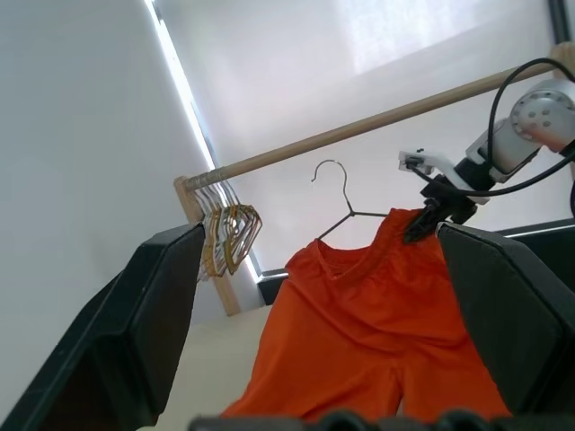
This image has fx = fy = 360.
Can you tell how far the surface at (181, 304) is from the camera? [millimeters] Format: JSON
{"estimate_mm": 84}
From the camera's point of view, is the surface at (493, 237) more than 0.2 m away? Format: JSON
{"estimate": false}
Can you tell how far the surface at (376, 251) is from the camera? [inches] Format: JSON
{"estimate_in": 19.6}
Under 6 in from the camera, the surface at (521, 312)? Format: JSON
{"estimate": true}
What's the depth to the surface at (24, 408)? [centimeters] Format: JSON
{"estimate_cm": 5.4}
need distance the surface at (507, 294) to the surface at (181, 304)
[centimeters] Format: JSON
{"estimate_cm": 7.2}
